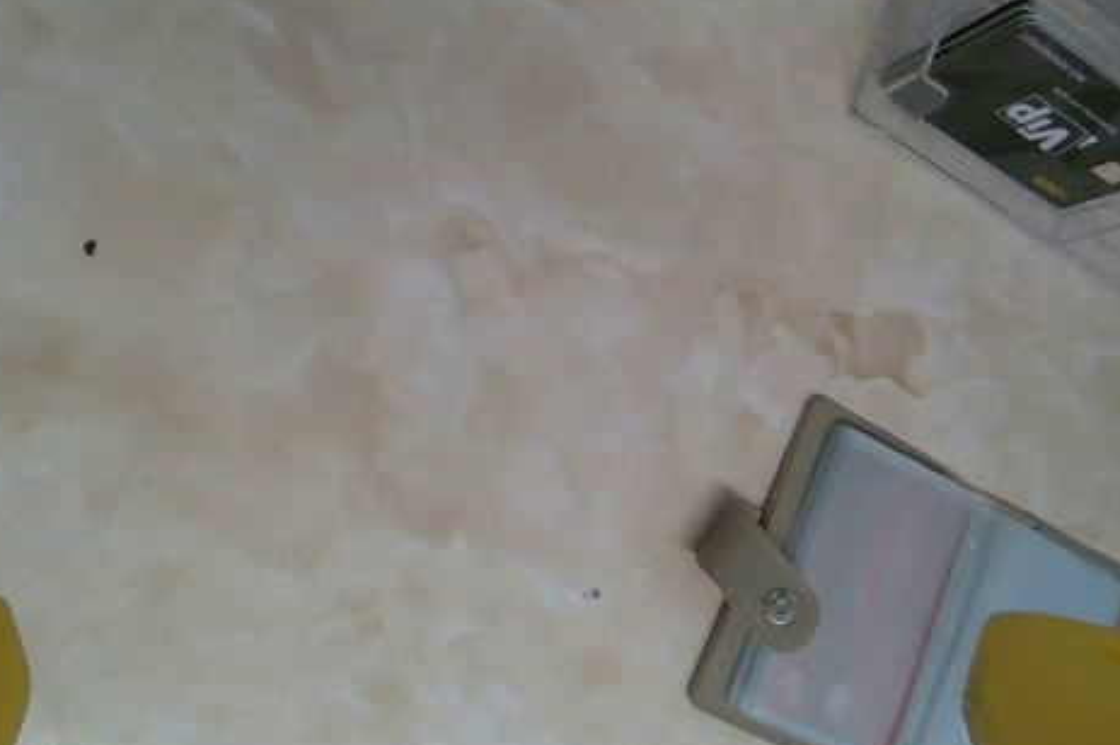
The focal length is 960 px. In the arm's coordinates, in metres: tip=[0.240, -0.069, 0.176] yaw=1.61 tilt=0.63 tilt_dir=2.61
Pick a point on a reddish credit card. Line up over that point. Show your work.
Reddish credit card: pixel (884, 540)
Where the gripper would land: (263, 473)
Error right in the picture ≈ 0.193 m
Error up in the picture ≈ -0.027 m
Picture right, in the arm's axes = (cos(yaw), sin(yaw)) = (cos(1.61), sin(1.61)) = (-0.039, 0.999)
Picture up, in the arm's axes = (-sin(yaw), cos(yaw)) = (-0.999, -0.039)
Move = error right · picture right + error up · picture up = 0.193 · (-0.039, 0.999) + (-0.027) · (-0.999, -0.039) = (0.019, 0.194) m
Goal = tip + move = (0.240, -0.069) + (0.019, 0.194) = (0.259, 0.125) m
Length of the move = √(0.019² + 0.194²) = 0.195 m
Lined up before moving (within 0.02 m)? 0.195 ≥ 0.02, so no
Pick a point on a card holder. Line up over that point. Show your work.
Card holder: pixel (862, 586)
Where the gripper would land: (263, 473)
Error right in the picture ≈ 0.185 m
Error up in the picture ≈ -0.040 m
Picture right, in the arm's axes = (cos(yaw), sin(yaw)) = (cos(1.61), sin(1.61)) = (-0.039, 0.999)
Picture up, in the arm's axes = (-sin(yaw), cos(yaw)) = (-0.999, -0.039)
Move = error right · picture right + error up · picture up = 0.185 · (-0.039, 0.999) + (-0.040) · (-0.999, -0.039) = (0.033, 0.186) m
Goal = tip + move = (0.240, -0.069) + (0.033, 0.186) = (0.273, 0.117) m
Length of the move = √(0.033² + 0.186²) = 0.189 m
Lined up before moving (within 0.02 m)? 0.189 ≥ 0.02, so no
